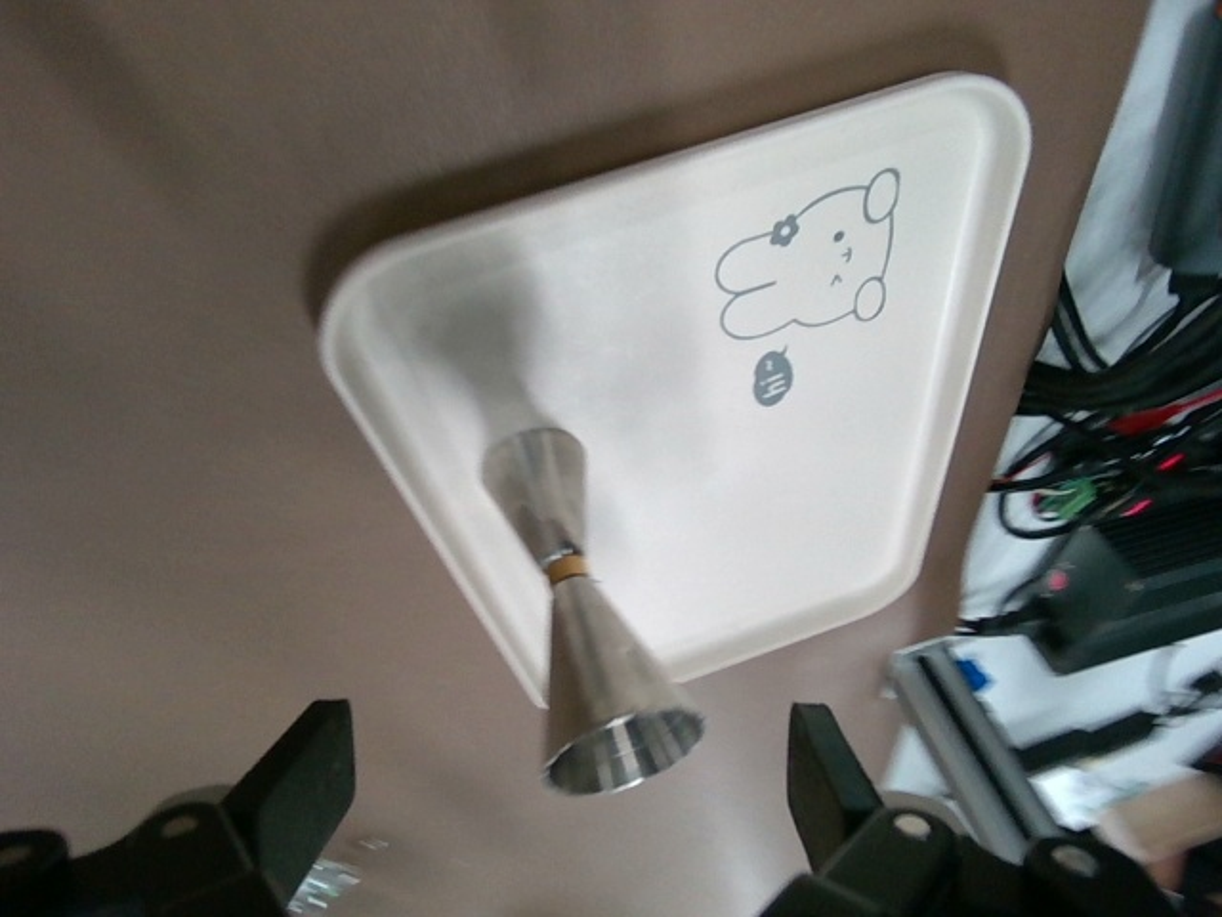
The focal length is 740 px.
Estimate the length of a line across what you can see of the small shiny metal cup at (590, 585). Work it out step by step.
Real span ~ 12.3 cm
Edges: (557, 428), (632, 785)
Span in the image = sqrt((632 - 557)**2 + (785 - 428)**2) = 365 px
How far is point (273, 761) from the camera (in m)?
0.123
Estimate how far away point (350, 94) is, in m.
0.173
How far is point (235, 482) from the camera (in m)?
0.249
